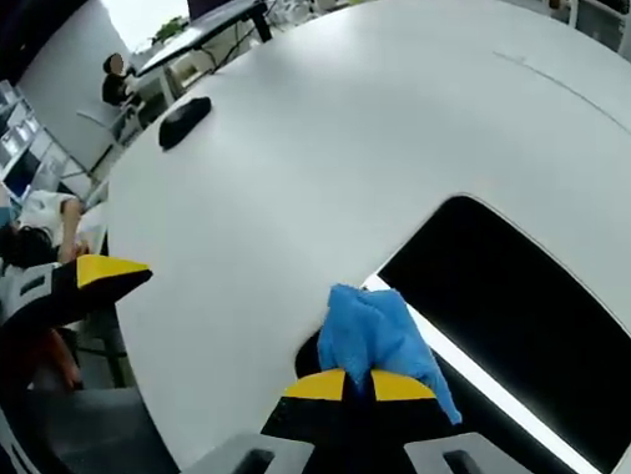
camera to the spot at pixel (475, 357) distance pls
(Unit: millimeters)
Around 109 mm

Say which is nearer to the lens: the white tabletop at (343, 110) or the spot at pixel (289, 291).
The spot at pixel (289, 291)

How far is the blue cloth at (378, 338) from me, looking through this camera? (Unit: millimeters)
Around 109 mm

